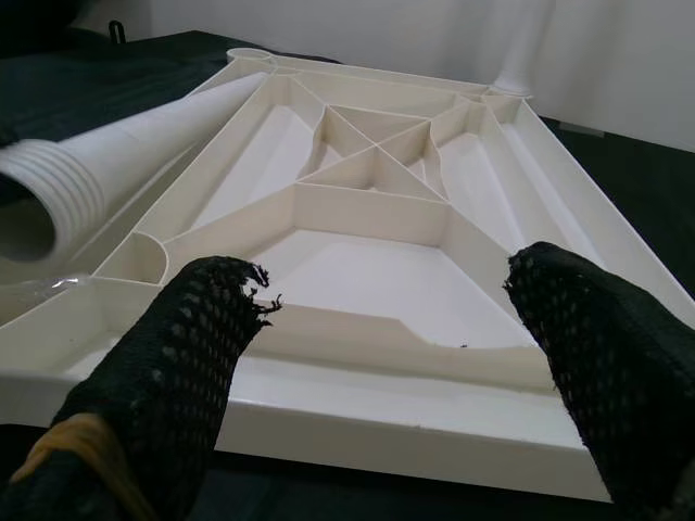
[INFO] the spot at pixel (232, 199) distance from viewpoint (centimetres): 31
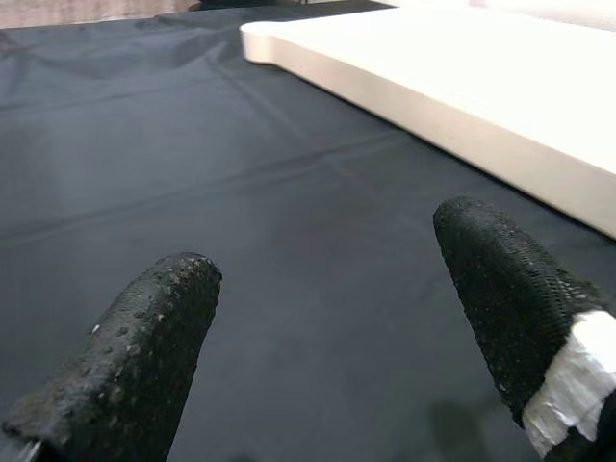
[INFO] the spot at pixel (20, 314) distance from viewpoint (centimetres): 19
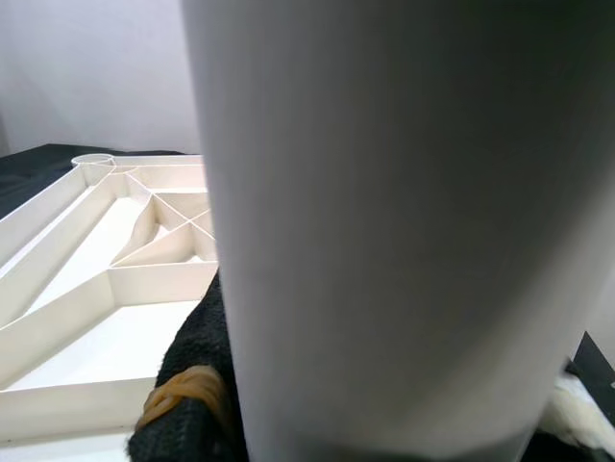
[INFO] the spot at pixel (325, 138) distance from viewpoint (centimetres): 4
